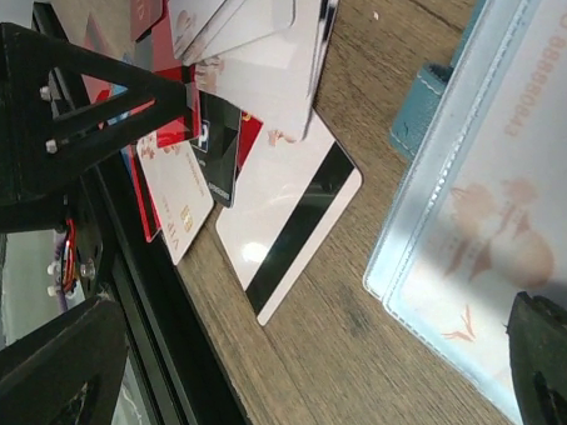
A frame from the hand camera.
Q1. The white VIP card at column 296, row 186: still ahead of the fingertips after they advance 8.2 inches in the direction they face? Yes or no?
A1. No.

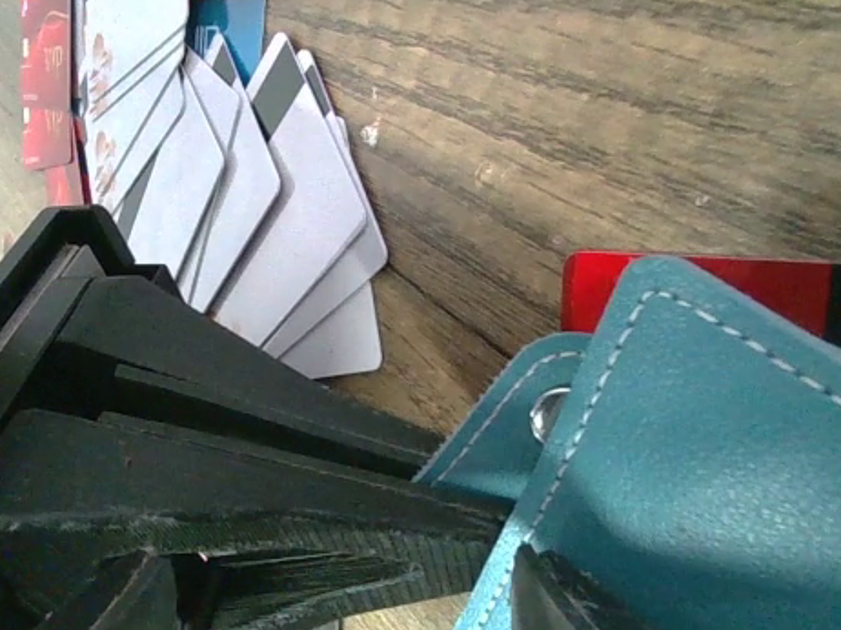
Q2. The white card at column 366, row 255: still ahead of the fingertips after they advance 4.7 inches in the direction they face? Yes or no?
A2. No.

